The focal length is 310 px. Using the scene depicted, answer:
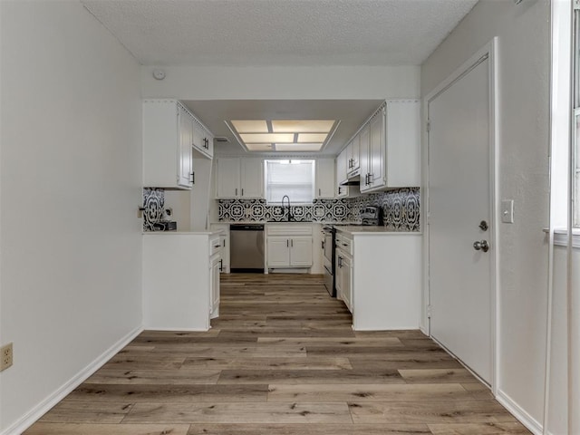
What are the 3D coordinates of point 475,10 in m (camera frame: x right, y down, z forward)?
(1.24, -1.39, 2.10)

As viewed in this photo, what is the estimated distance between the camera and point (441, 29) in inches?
93.6

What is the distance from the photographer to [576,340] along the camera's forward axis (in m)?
1.35

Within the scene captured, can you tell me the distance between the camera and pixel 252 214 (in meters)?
6.17

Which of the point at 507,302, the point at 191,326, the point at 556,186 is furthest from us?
the point at 191,326

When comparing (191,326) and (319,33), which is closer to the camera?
(319,33)

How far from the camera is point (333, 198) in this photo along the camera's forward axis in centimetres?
592

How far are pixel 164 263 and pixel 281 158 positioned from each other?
3379 mm

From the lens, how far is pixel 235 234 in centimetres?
570

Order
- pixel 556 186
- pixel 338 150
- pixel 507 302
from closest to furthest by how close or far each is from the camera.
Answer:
pixel 556 186 < pixel 507 302 < pixel 338 150

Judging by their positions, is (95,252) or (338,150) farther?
(338,150)

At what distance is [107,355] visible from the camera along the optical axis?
92.0 inches

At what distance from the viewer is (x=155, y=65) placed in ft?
9.70

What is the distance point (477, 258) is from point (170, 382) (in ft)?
7.12

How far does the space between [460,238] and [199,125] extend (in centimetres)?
296

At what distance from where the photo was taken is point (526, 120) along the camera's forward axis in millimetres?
1642

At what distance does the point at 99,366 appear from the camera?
2.22 meters

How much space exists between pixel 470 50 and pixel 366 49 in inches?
32.1

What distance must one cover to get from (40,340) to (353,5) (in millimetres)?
2768

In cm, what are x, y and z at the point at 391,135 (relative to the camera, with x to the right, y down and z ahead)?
(96, -78, 299)

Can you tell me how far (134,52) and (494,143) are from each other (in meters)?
2.87

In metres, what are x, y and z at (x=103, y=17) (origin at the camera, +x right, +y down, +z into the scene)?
(-1.32, -1.42, 2.22)

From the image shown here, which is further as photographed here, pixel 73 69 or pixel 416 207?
pixel 416 207
